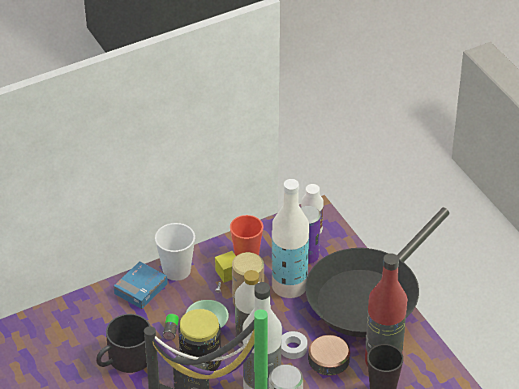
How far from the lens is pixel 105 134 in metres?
3.591

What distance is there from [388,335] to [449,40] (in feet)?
7.947

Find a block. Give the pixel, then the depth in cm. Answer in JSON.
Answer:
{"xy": [225, 266], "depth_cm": 349.7}

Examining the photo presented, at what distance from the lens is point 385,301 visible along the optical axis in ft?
10.497

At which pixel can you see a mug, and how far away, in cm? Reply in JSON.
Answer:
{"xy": [126, 344], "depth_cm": 339.0}

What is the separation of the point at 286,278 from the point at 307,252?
72 millimetres

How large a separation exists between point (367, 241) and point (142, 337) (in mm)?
1559

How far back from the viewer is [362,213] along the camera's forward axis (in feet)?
16.134

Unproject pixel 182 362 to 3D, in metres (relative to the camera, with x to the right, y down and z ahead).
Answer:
(-0.148, 0.322, 3.132)

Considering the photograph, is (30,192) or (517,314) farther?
(517,314)

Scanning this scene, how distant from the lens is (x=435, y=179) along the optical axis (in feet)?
16.479

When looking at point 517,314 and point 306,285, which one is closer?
point 306,285

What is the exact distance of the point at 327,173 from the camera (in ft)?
16.549

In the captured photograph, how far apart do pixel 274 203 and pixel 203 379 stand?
866 mm

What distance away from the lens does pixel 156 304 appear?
11.400 ft

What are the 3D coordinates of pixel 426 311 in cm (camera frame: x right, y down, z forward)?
(47.4, 33.2, 463.6)

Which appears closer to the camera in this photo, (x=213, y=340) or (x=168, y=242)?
(x=213, y=340)

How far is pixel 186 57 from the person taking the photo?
3.565 m

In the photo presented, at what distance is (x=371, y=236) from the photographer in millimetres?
4850
